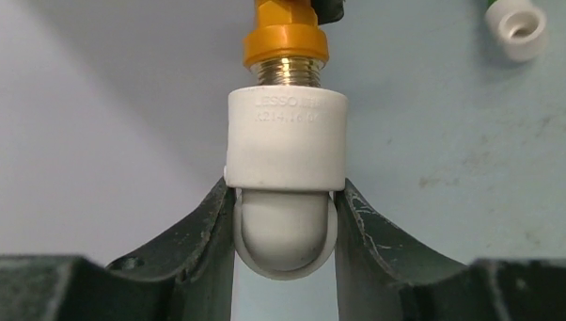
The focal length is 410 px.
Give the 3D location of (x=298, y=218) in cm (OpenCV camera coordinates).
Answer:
(0.4, 1.6, 11.5)

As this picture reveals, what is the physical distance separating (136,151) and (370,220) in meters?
0.687

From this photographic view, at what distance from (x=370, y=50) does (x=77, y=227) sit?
545 millimetres

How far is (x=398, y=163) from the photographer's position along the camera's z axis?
1.538ft

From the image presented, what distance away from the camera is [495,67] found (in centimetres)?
37.2

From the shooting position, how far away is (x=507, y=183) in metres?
0.356

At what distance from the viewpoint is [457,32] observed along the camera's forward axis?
16.20 inches

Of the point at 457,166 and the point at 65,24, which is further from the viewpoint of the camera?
the point at 65,24

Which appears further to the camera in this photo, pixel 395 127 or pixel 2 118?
pixel 2 118

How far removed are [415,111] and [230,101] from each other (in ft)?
1.234

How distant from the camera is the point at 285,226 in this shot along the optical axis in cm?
11.5

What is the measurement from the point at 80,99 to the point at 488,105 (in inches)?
24.37

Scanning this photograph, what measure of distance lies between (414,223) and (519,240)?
0.116m

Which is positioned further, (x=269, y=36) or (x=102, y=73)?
(x=102, y=73)

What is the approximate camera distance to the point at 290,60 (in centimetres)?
11.5

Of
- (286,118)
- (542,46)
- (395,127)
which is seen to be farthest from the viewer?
(395,127)

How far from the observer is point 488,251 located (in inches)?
14.45

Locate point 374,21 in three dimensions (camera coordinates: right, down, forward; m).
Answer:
(0.122, -0.186, 0.525)

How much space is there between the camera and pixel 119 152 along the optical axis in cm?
71.4

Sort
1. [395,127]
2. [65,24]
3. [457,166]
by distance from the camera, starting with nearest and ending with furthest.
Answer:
[457,166] → [395,127] → [65,24]

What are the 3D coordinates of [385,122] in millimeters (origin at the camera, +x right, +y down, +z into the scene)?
(127, -47, 492)

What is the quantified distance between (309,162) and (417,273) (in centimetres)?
5.0

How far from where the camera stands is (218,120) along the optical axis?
80.5cm
